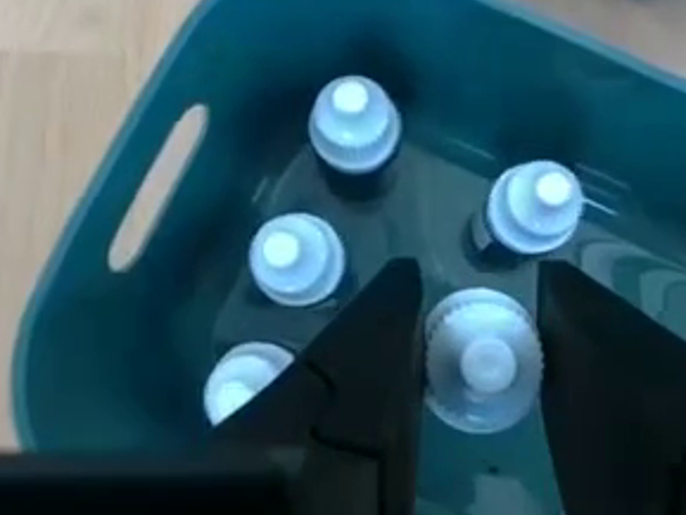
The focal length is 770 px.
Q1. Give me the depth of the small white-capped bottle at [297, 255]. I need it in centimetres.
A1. 13.9 centimetres.

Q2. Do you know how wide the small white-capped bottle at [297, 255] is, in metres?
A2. 0.017 metres.

